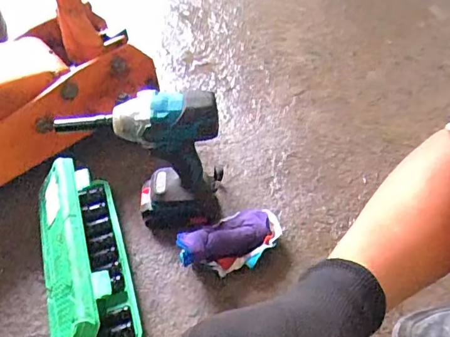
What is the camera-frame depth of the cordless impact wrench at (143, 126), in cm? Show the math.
Edge pixels: (52, 125), (218, 125)
Actual size across the view ≈ 23.3 cm
Apparent size = 218 - 52 = 166 px
Focal length ≈ 460 px
Depth = focal length · actual size / apparent size = 460 · 23.3 / 166 = 64.6 cm
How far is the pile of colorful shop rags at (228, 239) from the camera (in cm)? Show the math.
Edge pixels: (182, 262), (281, 227)
Actual size across the view ≈ 15.5 cm
Apparent size = √((281 - 182)² + (262 - 227)²) = 105 px
Depth = focal length · actual size / apparent size = 460 · 15.5 / 105 = 67.9 cm
